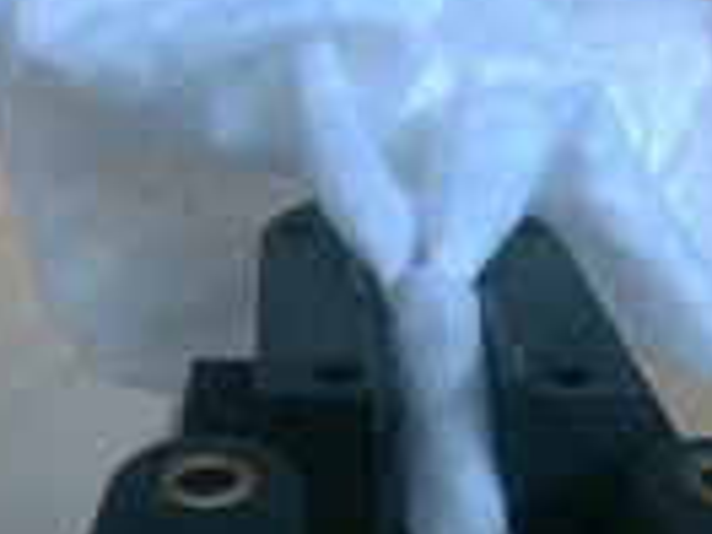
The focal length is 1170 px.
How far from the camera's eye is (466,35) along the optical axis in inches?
3.73

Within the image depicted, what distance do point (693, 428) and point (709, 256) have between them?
126mm

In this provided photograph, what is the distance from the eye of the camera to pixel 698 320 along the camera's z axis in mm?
104

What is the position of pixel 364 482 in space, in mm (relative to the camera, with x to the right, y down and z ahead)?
(0, 14, 78)

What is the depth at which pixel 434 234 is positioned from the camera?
94 millimetres

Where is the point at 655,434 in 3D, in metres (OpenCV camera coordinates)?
(0.019, 0.011, 0.077)

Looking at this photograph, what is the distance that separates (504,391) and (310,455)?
1.5 centimetres

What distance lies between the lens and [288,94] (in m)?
0.095

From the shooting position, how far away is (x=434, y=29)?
9.3 cm

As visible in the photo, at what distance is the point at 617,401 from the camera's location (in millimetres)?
77

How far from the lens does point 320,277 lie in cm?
9.1

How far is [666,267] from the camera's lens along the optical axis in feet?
0.342

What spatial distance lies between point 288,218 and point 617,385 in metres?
0.035

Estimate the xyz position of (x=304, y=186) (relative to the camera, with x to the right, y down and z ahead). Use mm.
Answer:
(-5, -7, 100)

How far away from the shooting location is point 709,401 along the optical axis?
9.20 inches

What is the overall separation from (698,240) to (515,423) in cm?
4.2
